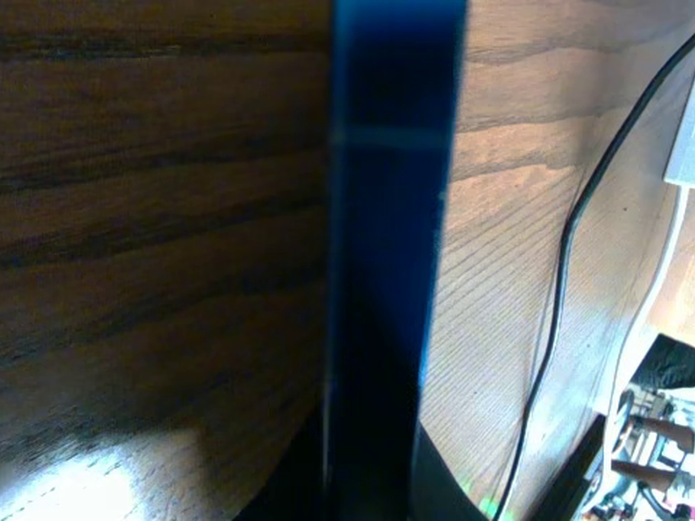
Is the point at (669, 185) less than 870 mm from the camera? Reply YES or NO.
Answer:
YES
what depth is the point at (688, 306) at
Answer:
783 mm
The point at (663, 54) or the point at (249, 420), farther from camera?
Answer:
the point at (663, 54)
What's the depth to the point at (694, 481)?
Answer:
1502 mm
